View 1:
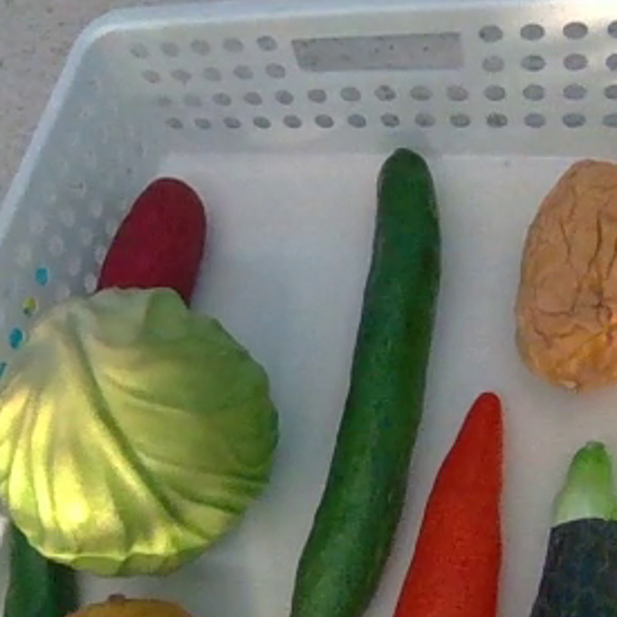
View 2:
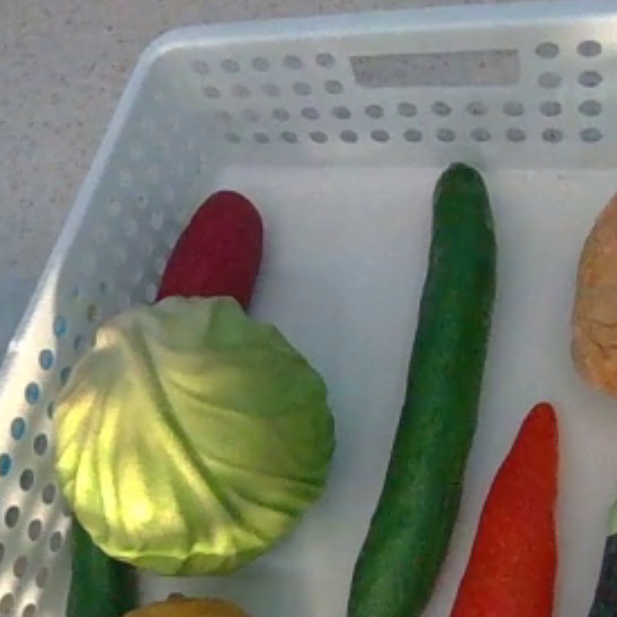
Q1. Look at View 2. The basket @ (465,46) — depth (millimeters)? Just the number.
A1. 341

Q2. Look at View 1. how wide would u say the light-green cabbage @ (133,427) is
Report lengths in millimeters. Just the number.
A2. 93

